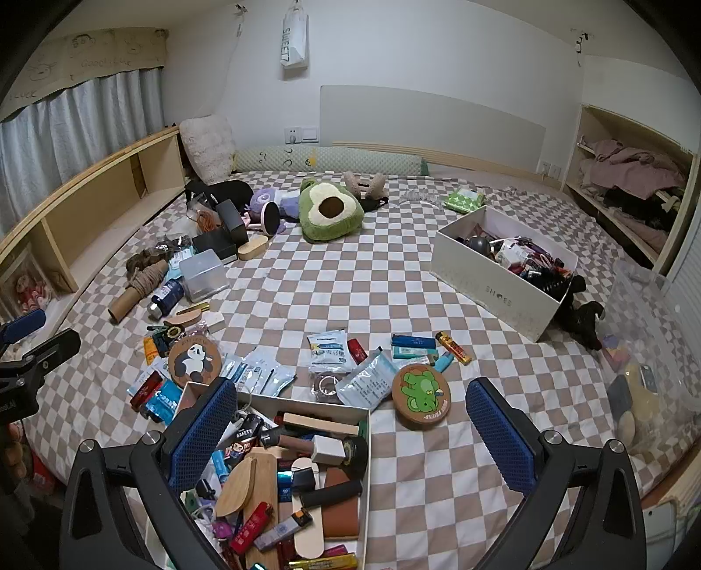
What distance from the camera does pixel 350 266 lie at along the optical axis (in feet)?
2.083

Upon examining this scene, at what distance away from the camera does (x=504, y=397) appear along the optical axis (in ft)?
1.255

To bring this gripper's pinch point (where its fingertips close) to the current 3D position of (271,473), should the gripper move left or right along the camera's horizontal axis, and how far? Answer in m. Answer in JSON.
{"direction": "left", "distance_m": 0.100}

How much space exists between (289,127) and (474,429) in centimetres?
137.1

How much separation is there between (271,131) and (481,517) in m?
1.532

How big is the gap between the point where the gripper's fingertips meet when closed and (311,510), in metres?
0.242

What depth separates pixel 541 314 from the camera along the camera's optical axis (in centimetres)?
43.1

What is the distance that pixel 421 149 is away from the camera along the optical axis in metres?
1.148

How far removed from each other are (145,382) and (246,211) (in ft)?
1.889

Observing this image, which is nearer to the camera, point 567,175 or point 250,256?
point 250,256

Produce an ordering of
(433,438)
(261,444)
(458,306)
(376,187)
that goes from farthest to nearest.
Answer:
(376,187), (458,306), (433,438), (261,444)

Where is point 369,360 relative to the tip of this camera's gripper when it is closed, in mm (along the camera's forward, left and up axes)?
(262, -22, -50)

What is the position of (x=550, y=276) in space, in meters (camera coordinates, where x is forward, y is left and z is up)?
(0.460, -0.418, 0.052)

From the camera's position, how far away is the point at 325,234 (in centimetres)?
68.4

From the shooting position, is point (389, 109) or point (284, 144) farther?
point (284, 144)

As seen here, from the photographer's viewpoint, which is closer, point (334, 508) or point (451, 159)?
point (334, 508)

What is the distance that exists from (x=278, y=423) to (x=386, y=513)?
0.190 meters

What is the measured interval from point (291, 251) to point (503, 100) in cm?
125.9

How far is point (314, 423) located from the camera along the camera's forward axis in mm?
316

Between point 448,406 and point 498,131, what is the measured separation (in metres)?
1.345

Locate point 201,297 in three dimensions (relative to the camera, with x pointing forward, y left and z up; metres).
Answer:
(0.539, 0.341, 0.010)

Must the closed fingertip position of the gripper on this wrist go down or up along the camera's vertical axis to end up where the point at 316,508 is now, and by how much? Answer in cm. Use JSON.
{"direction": "down", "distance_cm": 20.6}

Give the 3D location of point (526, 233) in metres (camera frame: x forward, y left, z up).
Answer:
(0.595, -0.459, 0.180)

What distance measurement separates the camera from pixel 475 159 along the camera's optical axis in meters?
1.147

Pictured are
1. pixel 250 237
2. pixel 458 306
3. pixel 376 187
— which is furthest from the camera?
pixel 376 187

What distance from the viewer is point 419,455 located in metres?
0.322

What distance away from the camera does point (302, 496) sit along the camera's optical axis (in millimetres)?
244
